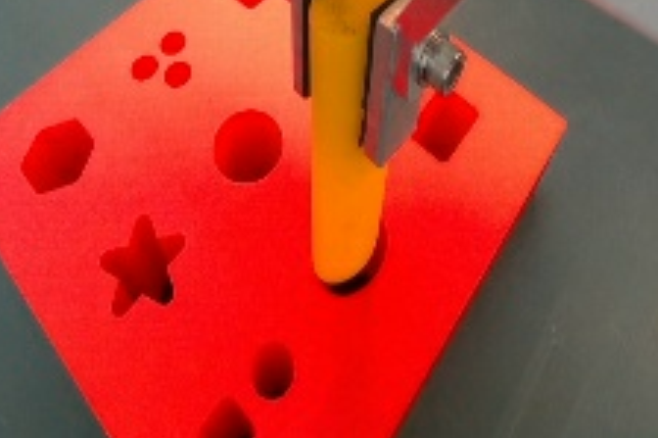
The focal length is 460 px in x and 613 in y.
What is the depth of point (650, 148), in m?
0.30
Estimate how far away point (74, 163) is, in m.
0.25
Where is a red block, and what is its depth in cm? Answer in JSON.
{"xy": [251, 404], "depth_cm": 17.8}
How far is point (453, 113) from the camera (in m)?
0.25
